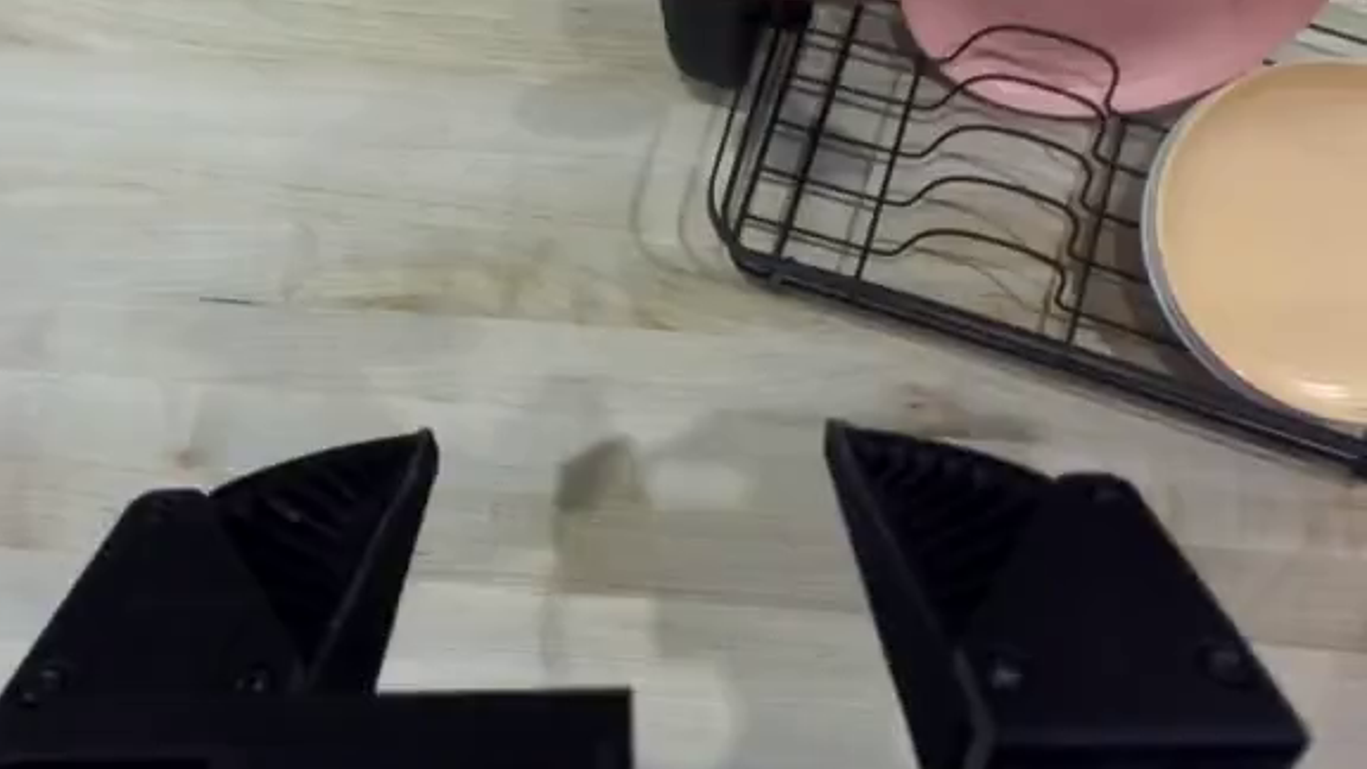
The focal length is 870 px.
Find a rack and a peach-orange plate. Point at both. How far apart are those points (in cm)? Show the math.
Rack: at (919, 214), depth: about 46.1 cm
Peach-orange plate: at (1273, 236), depth: about 42.2 cm
Difference in the image plane: about 16.0 cm
Depth difference = 46.1 - 42.2 = 3.9 cm
Total distance = sqrt(difference in the image plane^2 + depth difference^2) = sqrt(16.0^2 + 3.9^2) = 16.5 cm
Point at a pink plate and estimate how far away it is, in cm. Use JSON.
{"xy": [1133, 22], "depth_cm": 41.4}
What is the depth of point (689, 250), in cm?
46.2
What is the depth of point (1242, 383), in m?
0.39
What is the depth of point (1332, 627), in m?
0.43
